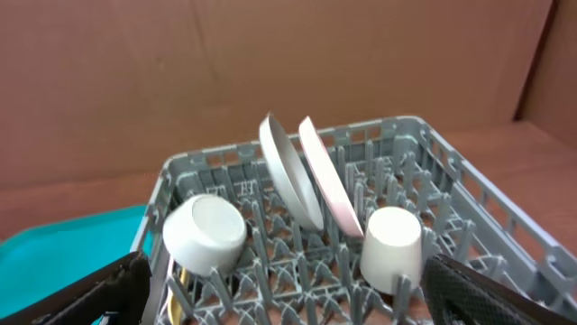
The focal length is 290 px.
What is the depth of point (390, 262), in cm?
32.2
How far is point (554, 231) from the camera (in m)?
0.427
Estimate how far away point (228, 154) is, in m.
0.564
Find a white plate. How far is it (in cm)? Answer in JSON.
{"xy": [287, 171], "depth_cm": 35.1}
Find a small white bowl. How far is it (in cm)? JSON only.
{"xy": [205, 227], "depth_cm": 37.6}
